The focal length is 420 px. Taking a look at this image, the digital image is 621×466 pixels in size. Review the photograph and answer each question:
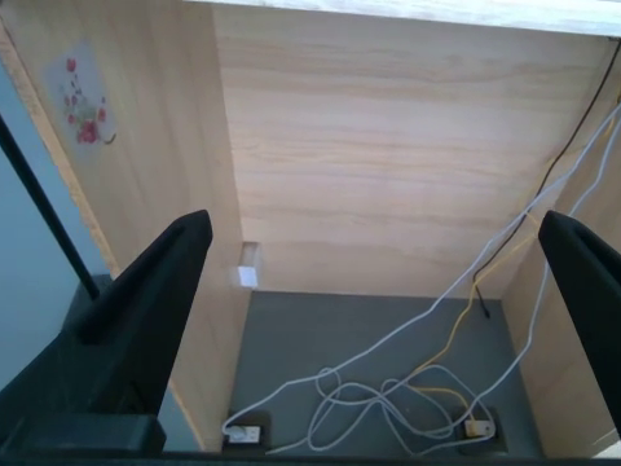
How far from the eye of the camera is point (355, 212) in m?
0.998

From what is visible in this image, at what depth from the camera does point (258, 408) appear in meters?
1.014

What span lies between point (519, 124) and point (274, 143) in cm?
47.2

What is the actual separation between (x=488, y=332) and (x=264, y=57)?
874mm

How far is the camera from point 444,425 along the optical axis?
0.995 meters

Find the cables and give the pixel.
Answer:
(387,388)

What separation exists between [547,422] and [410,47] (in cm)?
86.1

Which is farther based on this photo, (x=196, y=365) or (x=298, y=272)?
(x=298, y=272)

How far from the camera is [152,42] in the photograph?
0.491m

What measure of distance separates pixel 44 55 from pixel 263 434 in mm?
883

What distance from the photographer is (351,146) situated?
0.873 metres

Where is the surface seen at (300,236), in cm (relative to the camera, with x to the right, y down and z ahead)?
(-2.0, 1.3, 105.5)

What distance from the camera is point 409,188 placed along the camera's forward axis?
3.092ft

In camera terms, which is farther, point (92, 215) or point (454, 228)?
point (454, 228)

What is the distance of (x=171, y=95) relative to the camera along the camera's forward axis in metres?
0.553

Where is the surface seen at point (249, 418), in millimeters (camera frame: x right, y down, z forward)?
(-135, 422, 1001)

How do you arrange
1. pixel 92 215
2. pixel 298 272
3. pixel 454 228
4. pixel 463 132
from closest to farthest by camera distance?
pixel 92 215, pixel 463 132, pixel 454 228, pixel 298 272

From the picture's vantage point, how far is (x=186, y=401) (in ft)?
2.184
